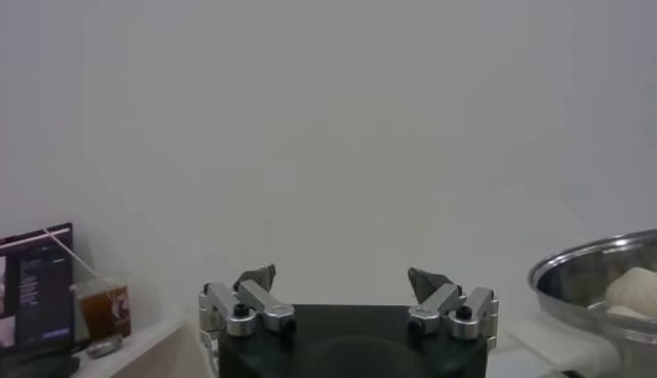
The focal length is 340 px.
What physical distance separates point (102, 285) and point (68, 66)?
0.463 metres

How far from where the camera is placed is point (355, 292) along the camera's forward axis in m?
0.665

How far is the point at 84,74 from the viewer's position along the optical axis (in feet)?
2.301

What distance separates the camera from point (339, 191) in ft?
2.188

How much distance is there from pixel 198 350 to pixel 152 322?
0.113m

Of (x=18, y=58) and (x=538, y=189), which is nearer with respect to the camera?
(x=538, y=189)

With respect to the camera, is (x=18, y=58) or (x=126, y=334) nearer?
(x=126, y=334)

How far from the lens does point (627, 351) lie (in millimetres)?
243

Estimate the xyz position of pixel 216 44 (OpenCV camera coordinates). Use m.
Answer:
(-0.232, -0.296, 0.683)

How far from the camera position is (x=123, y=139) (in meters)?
0.698

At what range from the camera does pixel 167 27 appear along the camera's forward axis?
0.688m

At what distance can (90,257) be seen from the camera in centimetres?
70.5

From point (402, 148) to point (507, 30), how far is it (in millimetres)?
304

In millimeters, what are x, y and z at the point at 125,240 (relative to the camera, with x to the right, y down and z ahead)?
(-426, 105, 699)

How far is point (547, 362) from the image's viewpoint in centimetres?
26.5

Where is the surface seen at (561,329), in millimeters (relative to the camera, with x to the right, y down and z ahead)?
(200, 120, 290)

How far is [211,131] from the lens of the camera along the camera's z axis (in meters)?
0.685

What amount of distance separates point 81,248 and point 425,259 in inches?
28.05

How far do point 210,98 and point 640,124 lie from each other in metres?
0.826

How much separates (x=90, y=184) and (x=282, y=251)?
432 mm
